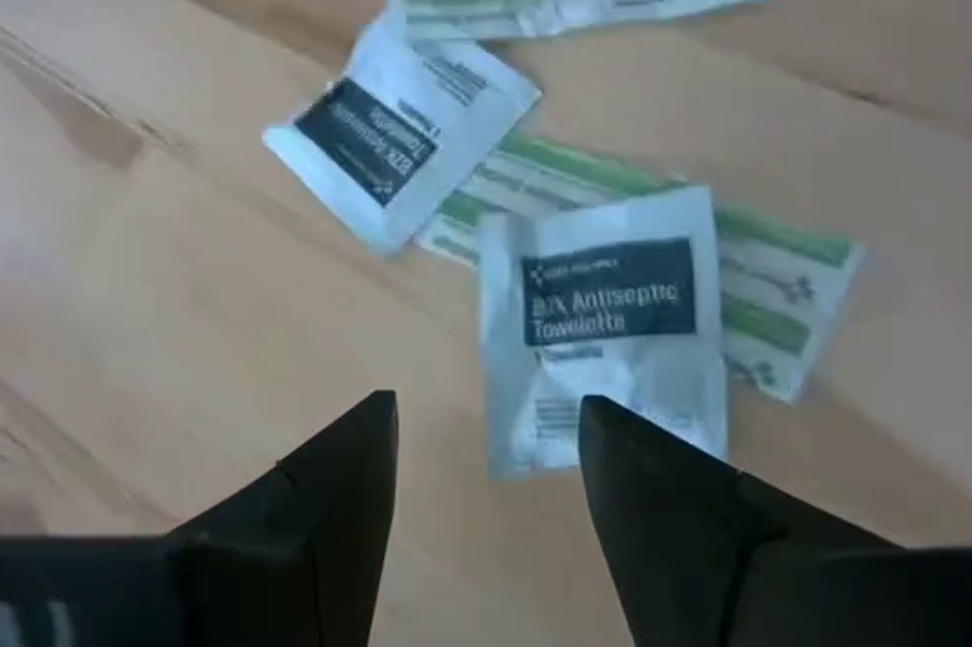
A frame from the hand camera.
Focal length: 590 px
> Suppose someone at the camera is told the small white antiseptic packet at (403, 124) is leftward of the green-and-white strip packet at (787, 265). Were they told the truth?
yes
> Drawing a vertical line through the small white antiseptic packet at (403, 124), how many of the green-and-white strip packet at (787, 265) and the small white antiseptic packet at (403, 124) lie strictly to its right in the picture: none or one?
one
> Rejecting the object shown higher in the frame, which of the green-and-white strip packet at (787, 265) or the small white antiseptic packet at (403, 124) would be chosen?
the green-and-white strip packet
